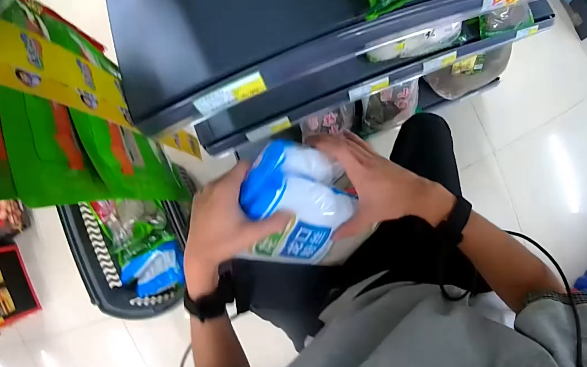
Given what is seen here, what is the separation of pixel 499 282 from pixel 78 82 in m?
0.523

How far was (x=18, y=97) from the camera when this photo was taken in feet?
0.582

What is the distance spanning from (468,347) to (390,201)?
0.202 metres

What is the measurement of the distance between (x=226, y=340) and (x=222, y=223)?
16.0 centimetres

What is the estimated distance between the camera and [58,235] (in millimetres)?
1249

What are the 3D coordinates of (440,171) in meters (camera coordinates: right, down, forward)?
(0.320, -0.025, 0.690)

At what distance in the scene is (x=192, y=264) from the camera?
0.369 metres

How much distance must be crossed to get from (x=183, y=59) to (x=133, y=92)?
7.3 cm

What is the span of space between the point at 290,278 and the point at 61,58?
0.500m

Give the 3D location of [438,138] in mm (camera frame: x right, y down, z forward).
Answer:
(337, -102, 733)

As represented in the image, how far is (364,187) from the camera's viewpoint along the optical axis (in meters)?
0.418

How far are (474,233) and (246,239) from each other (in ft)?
0.906

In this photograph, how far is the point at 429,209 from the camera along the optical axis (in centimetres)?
39.6

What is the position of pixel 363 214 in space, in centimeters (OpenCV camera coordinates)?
(9.1, 4.1, 43.1)

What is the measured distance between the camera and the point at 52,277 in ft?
4.079

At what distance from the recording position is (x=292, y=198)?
397 millimetres

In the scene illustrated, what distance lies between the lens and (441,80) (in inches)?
34.44

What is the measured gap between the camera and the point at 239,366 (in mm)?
406
